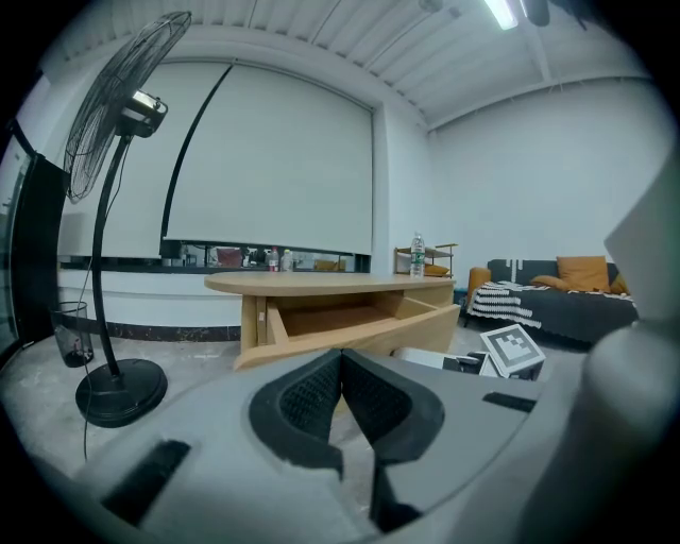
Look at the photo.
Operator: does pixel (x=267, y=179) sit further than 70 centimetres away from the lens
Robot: yes
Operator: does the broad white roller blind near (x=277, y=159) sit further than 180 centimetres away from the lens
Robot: no
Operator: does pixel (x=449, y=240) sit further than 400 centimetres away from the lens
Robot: no
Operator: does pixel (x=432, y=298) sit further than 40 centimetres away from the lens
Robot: yes
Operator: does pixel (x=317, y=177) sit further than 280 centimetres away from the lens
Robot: no
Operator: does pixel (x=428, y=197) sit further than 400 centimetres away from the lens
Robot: no
